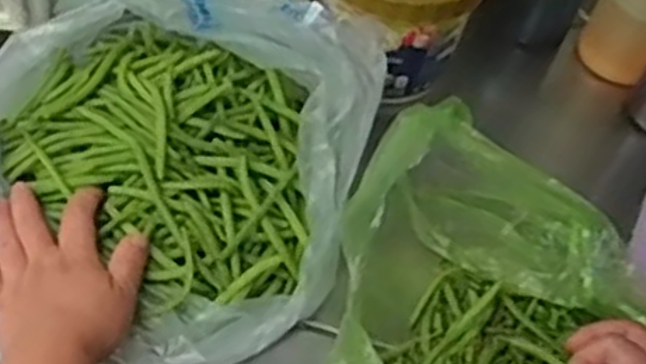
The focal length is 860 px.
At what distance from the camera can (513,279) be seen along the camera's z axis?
23.47 inches

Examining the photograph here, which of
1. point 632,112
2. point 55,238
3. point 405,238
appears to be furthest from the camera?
point 632,112

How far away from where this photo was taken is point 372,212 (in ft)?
1.704

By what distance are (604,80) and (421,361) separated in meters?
0.324

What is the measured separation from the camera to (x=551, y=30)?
74.9cm

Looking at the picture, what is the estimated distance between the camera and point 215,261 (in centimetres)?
54.2

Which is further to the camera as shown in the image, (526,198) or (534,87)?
(534,87)

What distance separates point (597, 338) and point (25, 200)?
0.363 metres

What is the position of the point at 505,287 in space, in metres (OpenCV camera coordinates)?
(0.117, 0.070, 0.595)

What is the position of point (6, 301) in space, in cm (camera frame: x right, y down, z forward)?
(-18.6, 7.1, 48.7)

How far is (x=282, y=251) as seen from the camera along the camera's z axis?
0.556m

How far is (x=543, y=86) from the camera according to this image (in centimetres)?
79.3

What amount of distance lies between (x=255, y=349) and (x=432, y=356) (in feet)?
0.423

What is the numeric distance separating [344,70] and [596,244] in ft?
0.634

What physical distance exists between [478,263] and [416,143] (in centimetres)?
9.9

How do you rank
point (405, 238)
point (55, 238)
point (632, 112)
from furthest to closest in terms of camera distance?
point (632, 112) > point (405, 238) > point (55, 238)

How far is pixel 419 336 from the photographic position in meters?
0.578

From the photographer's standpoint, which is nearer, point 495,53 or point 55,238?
point 55,238

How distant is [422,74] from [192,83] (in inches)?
7.03

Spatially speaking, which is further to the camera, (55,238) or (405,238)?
(405,238)

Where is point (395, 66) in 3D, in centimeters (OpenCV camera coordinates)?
(5.2, -8.7, 66.5)

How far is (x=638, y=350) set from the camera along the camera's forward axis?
0.536 meters

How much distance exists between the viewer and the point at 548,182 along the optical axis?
1.861 feet
